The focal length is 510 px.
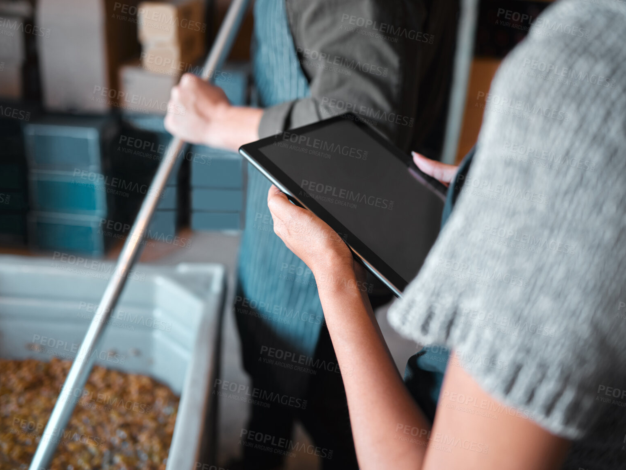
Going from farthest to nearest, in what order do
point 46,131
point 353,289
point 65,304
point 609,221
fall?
point 46,131 > point 65,304 > point 353,289 > point 609,221

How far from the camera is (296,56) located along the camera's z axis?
27.6 inches

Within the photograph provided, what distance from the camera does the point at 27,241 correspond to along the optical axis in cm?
189

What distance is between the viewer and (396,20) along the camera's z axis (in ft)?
2.11

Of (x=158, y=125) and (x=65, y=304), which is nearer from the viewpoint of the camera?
(x=65, y=304)

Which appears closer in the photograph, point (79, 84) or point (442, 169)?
point (442, 169)

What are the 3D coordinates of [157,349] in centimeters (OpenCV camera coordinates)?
(-31, 23, 102)

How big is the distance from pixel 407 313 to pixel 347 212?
22 centimetres

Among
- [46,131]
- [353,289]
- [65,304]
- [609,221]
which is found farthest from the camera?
[46,131]

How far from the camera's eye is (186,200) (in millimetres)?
2135

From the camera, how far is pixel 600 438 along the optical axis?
0.32m

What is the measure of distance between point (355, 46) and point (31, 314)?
796 mm

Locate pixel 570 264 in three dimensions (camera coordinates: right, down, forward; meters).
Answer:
(0.12, 0.01, 0.23)

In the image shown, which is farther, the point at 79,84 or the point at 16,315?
the point at 79,84

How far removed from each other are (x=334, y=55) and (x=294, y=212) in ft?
0.96

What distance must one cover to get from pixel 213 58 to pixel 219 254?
4.08 feet

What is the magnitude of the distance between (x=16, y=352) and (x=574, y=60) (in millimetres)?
1102

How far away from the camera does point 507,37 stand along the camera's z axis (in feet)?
7.13

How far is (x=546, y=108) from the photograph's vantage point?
0.23 meters

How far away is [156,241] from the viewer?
2074mm

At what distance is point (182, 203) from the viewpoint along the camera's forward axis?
2094 millimetres

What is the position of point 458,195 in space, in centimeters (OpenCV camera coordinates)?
(12, -3, 42)

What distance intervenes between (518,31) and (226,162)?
1.36 metres
